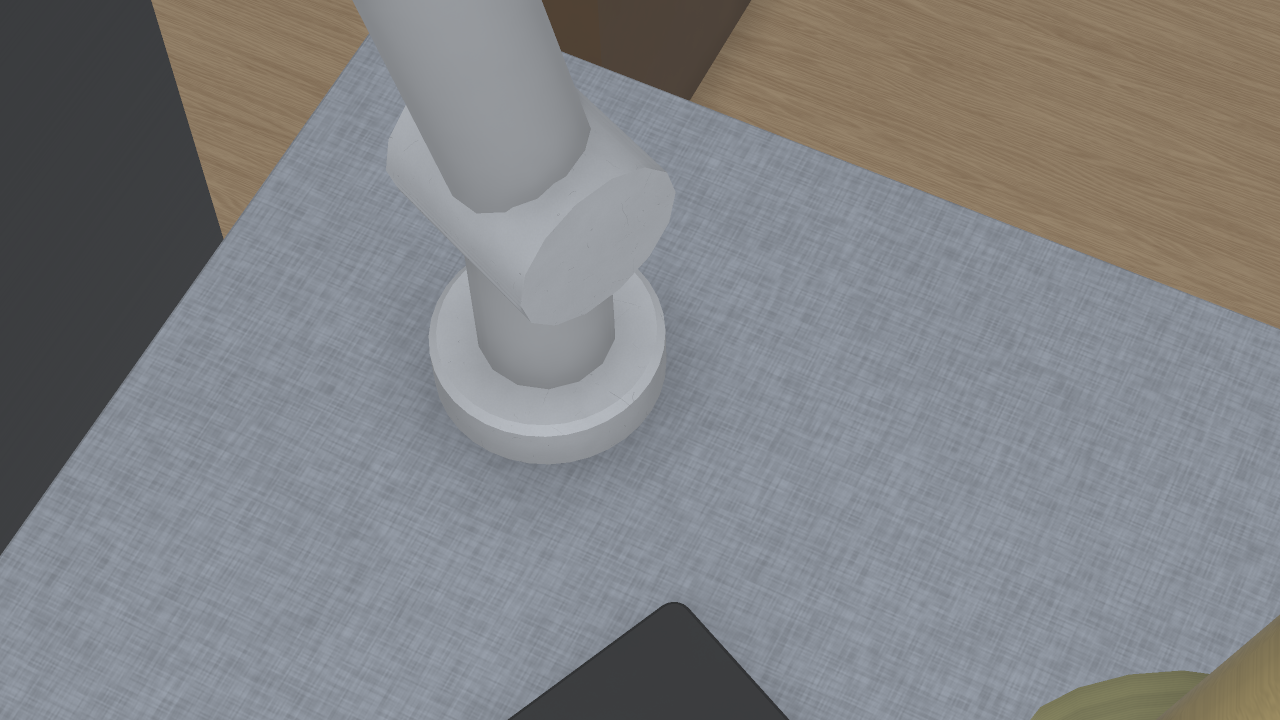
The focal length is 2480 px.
| further back: point (1179,72) or point (270,640) | point (1179,72) |
| point (1252,658) depth | 536 mm |
| closer one (point (544,161), point (17,277)) | point (544,161) |
| estimated depth of point (625,249) | 1093 mm |
| Distance (point (270,640), point (1179,72)) | 1535 mm |
| point (581,358) observed depth | 1169 mm |
